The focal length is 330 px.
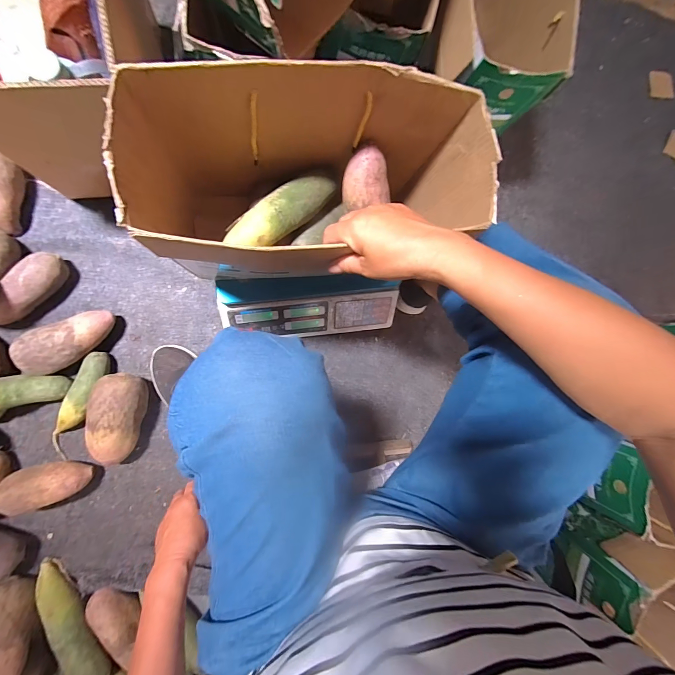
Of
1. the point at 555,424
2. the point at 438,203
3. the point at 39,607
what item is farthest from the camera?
the point at 39,607

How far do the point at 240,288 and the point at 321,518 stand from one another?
418mm

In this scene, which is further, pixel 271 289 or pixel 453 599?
pixel 271 289

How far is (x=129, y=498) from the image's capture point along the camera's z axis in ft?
2.10

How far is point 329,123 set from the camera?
40.2 cm

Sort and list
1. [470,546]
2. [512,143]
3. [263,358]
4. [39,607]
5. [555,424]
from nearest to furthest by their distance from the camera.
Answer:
[263,358] < [555,424] < [470,546] < [39,607] < [512,143]

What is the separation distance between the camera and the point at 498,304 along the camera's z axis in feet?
0.86

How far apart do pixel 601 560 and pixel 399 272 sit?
0.69 m

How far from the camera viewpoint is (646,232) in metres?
0.83

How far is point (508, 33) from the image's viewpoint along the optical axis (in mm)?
627

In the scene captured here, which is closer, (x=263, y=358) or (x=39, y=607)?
(x=263, y=358)

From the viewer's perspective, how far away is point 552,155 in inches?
30.51

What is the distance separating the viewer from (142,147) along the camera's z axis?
34.0 cm

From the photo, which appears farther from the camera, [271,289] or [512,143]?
[512,143]

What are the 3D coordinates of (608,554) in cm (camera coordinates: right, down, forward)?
(48.0, 38.4, 58.9)

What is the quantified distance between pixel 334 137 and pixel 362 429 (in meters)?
0.53

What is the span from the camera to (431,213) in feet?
1.55

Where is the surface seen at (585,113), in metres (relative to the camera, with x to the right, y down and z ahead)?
(0.573, -0.518, 0.768)

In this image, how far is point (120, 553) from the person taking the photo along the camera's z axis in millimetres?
622

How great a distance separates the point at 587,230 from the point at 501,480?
738mm

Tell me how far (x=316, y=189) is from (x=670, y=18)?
3.914ft

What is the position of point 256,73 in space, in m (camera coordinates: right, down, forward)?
(-0.076, -0.249, 0.313)

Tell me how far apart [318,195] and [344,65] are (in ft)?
0.52
